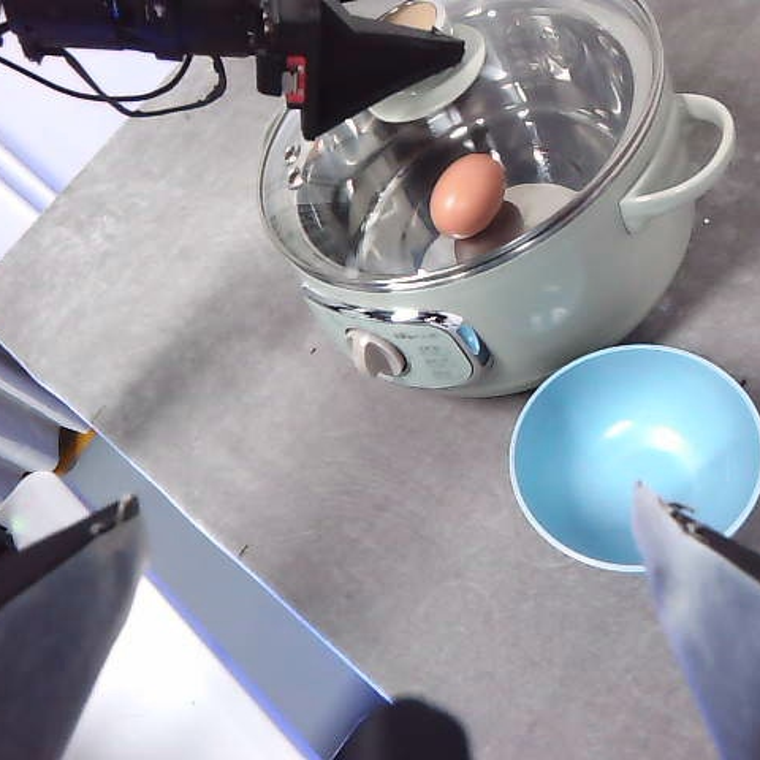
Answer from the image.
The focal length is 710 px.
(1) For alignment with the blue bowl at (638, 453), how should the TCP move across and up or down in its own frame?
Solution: 13.4 cm right / 10.9 cm down
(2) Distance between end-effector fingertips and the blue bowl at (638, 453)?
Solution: 29.3 cm
